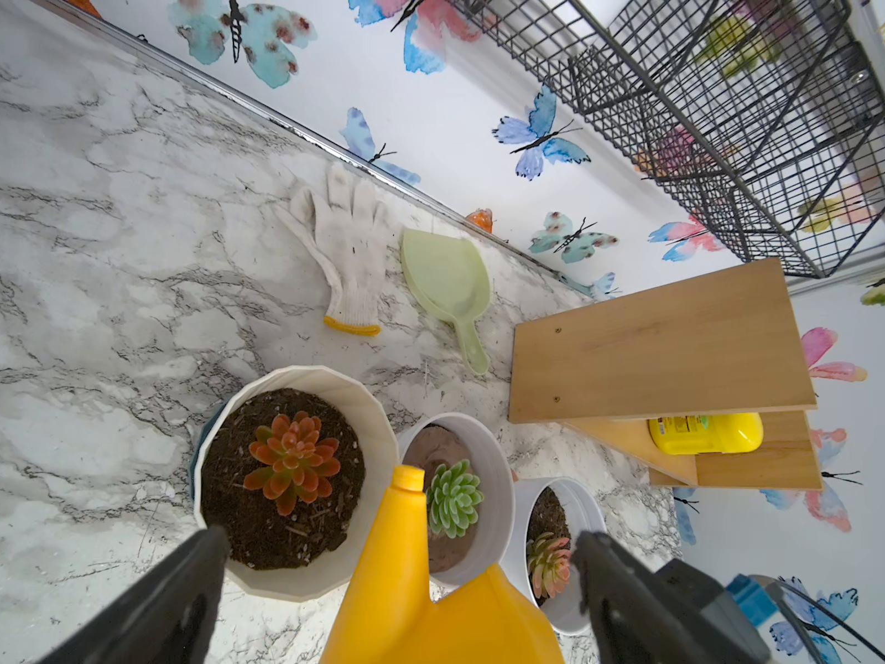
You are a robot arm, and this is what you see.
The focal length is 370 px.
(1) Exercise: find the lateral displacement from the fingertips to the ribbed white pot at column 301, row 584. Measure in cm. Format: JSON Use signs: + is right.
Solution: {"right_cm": -6.5}
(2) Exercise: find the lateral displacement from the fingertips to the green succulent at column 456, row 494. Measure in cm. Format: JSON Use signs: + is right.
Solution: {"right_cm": 4.8}
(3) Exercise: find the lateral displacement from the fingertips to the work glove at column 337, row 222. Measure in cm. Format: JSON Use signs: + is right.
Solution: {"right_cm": -7.5}
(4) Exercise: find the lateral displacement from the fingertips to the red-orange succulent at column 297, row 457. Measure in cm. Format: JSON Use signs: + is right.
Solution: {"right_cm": -7.2}
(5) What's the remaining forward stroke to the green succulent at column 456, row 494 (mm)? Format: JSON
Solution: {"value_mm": 166}
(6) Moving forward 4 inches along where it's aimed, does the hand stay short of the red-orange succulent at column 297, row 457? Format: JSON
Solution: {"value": true}
